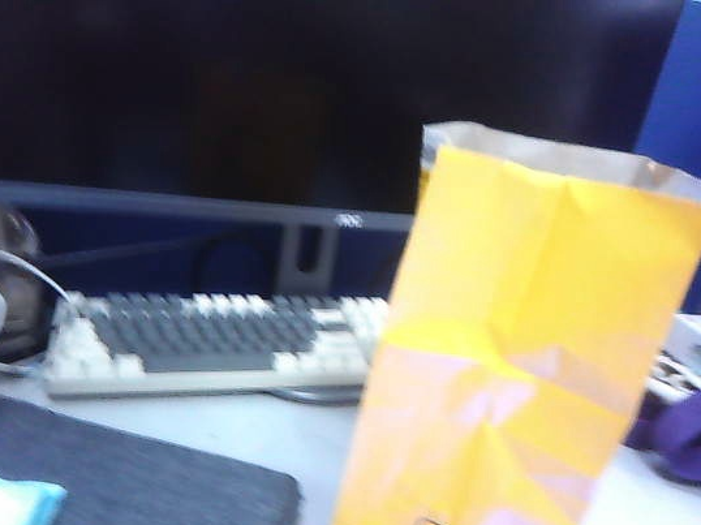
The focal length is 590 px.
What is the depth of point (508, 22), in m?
0.53
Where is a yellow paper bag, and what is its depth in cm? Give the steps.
Position in the image: (514, 378)
Edge pixels: (371, 364), (628, 427)
Span in pixels = √((628 − 371)² + (427 − 364)²) = 265 px
True span ≈ 9.5 cm
Distance = focal length × true span / span in pixels = 590 × 9.5 / 265 = 21.2 cm
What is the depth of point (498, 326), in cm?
22.3
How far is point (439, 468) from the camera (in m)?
0.24
